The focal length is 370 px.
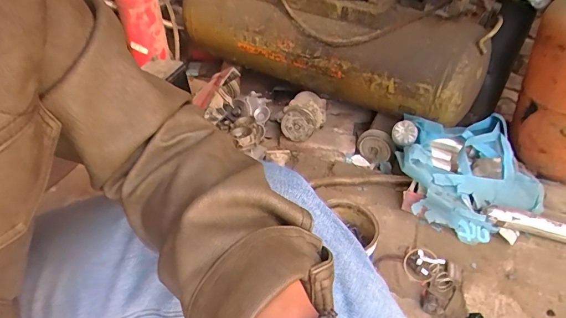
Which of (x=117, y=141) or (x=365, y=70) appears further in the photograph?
(x=365, y=70)

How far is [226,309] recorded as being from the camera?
6.79 inches

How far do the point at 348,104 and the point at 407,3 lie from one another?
0.363 meters

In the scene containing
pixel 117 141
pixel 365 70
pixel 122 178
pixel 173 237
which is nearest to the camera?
pixel 173 237

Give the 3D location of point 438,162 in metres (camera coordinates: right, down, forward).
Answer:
(0.422, 0.008, 0.998)

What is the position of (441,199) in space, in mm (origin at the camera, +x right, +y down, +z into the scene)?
(384, 97, 888)

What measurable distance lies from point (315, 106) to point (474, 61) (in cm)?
43.5

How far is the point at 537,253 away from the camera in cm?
83.6

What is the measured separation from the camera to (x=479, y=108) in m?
1.218

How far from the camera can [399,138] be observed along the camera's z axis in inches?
38.18

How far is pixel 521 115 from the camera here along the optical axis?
3.303 ft

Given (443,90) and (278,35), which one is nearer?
(443,90)

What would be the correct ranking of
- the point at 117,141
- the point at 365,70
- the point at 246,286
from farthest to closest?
the point at 365,70, the point at 117,141, the point at 246,286

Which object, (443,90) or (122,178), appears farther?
(443,90)

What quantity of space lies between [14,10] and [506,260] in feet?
3.105

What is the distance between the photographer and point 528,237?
2.798 ft

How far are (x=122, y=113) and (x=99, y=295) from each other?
19.6 centimetres

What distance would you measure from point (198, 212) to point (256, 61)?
3.270ft

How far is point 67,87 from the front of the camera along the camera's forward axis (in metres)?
0.230

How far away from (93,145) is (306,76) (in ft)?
2.966

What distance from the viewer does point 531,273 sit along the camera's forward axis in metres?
0.800

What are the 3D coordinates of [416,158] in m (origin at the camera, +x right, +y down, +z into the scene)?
(0.327, -0.002, 0.902)

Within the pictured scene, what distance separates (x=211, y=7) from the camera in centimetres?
114.2
